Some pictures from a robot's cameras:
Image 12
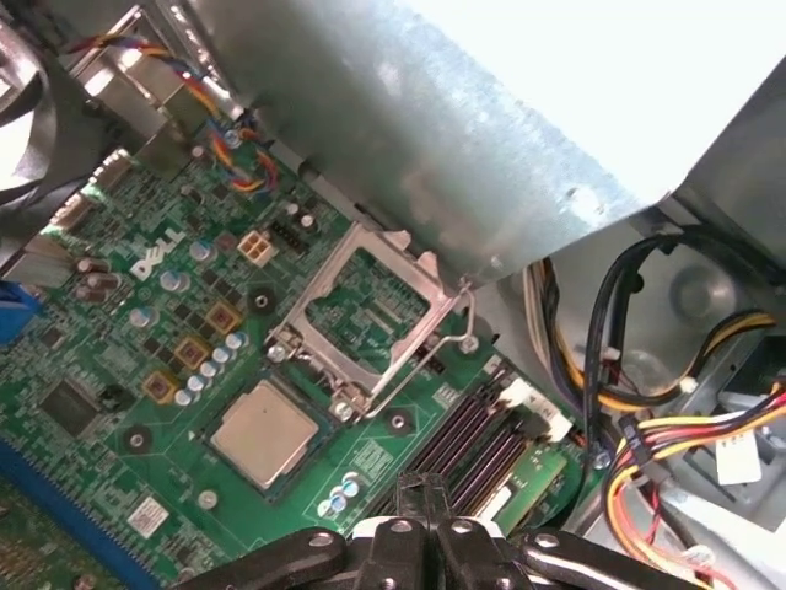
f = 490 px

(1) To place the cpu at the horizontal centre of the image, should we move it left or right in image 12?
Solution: Right
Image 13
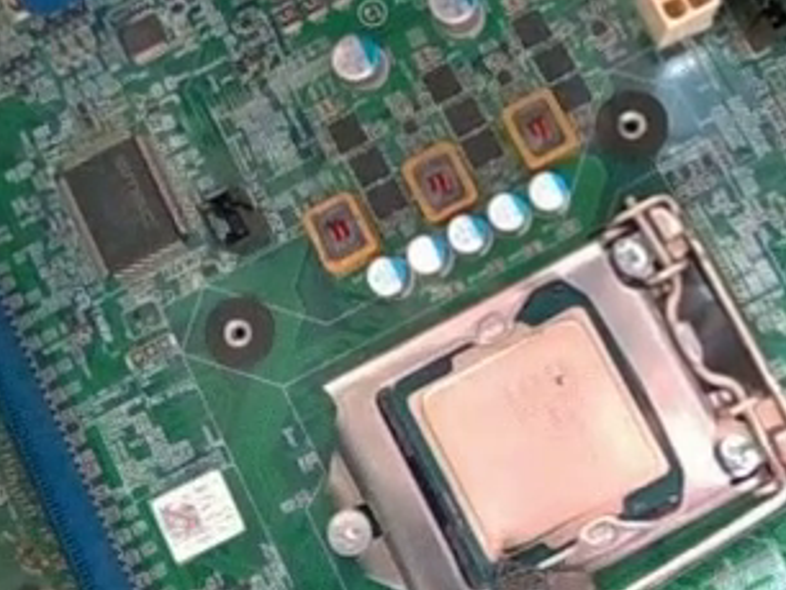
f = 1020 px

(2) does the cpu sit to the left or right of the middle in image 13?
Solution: Right
